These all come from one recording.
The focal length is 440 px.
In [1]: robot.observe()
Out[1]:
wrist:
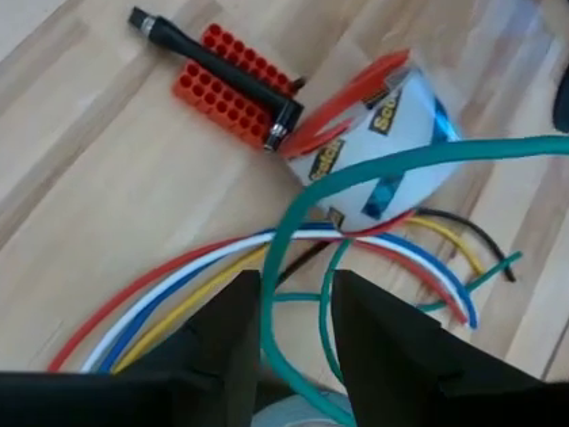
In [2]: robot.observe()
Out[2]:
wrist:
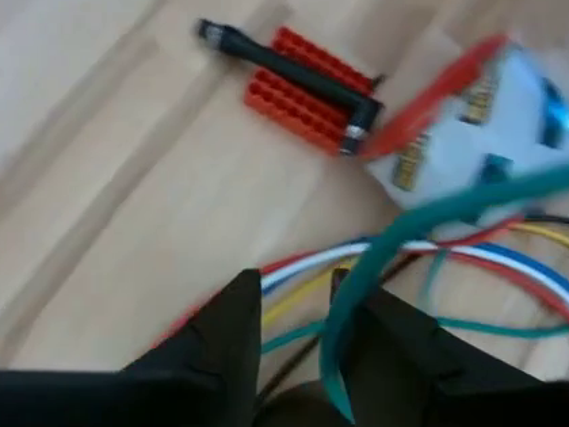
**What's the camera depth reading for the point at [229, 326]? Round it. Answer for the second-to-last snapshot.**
7 centimetres

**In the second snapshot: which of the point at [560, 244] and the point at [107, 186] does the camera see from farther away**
the point at [560, 244]

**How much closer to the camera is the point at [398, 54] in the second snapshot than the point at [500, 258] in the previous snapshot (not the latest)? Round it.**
9 centimetres

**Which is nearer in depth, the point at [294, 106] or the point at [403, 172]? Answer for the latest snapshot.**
the point at [403, 172]

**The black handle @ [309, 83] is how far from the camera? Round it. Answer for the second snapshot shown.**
23 centimetres

